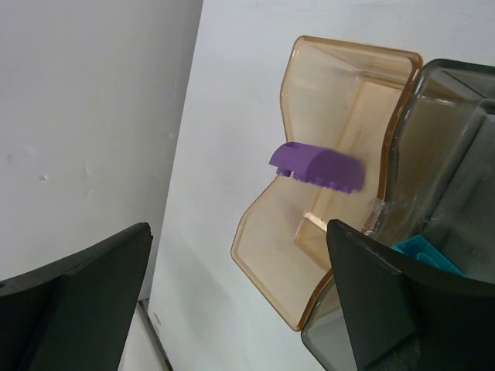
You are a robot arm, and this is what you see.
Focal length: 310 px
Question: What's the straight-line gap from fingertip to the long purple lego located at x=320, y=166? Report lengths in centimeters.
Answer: ~6.4 centimeters

